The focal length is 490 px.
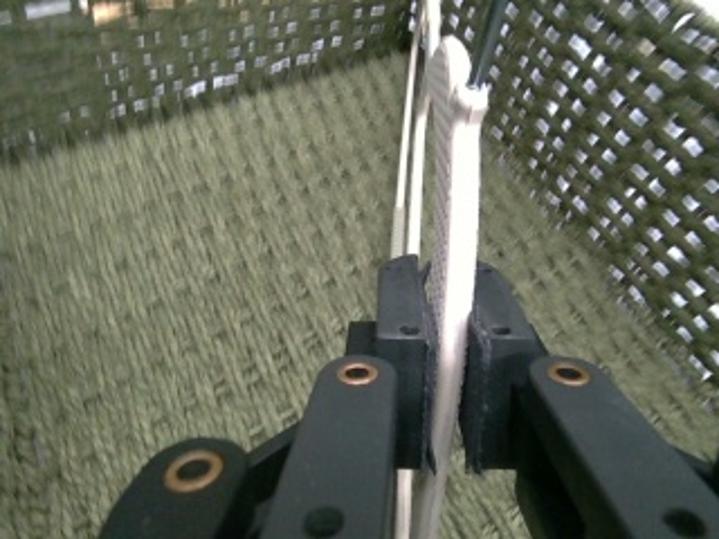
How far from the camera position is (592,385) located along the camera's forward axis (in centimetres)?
6.7

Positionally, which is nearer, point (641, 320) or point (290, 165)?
point (641, 320)

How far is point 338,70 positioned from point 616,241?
0.605 feet

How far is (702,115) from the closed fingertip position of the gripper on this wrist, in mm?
129

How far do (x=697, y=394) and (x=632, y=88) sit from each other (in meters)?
0.13

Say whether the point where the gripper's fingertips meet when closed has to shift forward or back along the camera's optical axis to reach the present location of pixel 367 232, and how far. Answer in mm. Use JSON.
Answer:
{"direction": "forward", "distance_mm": 125}

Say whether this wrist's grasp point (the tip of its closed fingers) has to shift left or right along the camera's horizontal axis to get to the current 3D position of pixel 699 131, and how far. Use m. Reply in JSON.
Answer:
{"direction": "right", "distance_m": 0.104}

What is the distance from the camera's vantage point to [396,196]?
0.25 m

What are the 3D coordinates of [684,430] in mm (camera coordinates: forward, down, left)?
(195, 67, -135)

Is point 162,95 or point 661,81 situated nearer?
point 661,81

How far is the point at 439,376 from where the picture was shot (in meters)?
0.09

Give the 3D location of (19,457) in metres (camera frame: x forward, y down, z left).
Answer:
(0.181, 0.068, 0.123)

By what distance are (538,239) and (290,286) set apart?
0.405ft

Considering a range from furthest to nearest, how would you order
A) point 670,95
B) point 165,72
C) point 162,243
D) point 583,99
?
point 165,72
point 162,243
point 583,99
point 670,95

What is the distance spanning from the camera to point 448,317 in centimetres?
8.5

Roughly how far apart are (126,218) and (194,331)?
69 millimetres

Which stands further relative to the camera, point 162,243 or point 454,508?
point 162,243

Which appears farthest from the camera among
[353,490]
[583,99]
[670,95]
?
[583,99]

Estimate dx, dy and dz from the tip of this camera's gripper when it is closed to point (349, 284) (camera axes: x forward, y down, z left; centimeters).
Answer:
(11.0, -0.1, 2.0)

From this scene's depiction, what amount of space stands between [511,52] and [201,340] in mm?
196

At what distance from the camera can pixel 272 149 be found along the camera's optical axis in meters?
0.26

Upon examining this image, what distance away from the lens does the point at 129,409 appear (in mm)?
193

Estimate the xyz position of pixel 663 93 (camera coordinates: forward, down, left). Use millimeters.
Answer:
(171, -64, -111)

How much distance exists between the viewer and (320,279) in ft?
0.73

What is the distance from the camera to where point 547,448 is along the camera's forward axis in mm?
62

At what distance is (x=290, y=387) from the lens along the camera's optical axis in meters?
0.20

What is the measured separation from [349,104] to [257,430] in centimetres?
18.3
